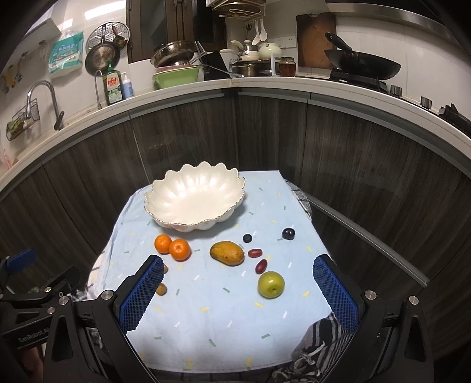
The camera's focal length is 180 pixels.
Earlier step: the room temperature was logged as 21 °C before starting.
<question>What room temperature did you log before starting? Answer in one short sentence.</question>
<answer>The logged room temperature was 21 °C.</answer>
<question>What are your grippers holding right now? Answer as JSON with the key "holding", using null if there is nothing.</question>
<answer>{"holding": null}</answer>
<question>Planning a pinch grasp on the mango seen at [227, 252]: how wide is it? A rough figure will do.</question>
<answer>That'd be about 5 centimetres.</answer>
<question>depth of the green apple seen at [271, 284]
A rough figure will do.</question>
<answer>I'd estimate 28 centimetres.</answer>
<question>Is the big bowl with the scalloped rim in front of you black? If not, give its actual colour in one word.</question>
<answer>White</answer>
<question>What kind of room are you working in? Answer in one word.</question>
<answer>Kitchen</answer>
